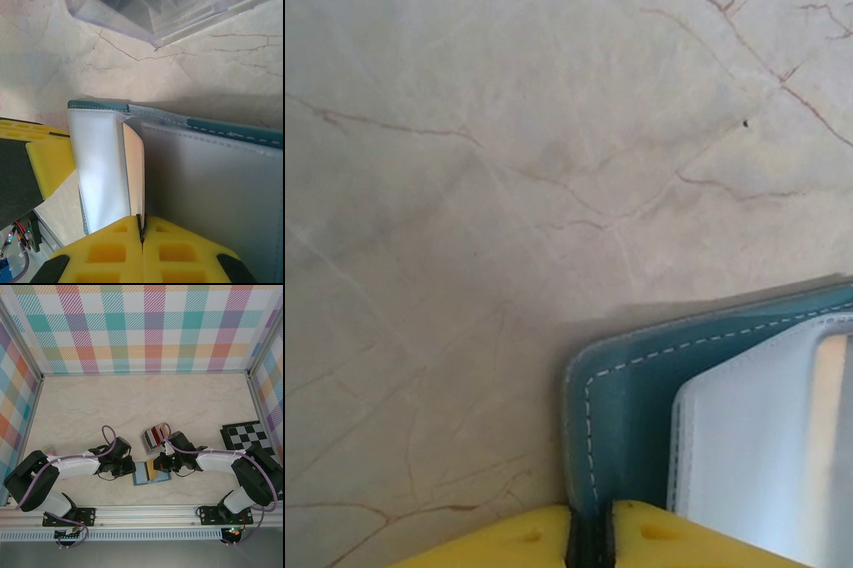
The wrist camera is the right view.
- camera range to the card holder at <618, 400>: 8.5 centimetres.
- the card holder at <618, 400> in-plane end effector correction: Right: 0.4 centimetres, up: 2.3 centimetres.
